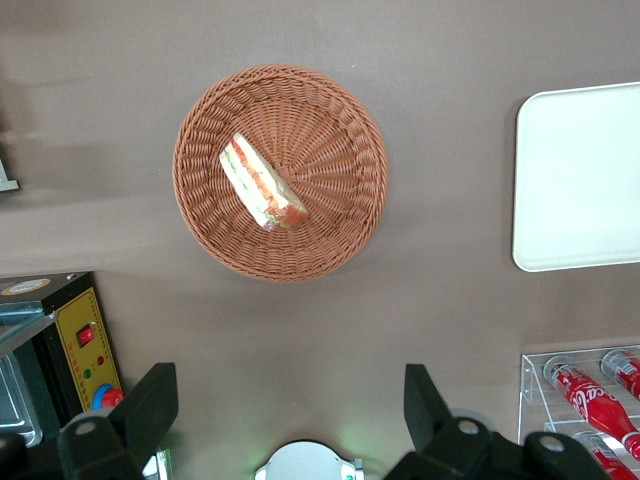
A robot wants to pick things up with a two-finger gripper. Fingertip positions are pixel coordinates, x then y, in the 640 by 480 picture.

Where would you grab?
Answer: [[235, 215], [284, 166]]

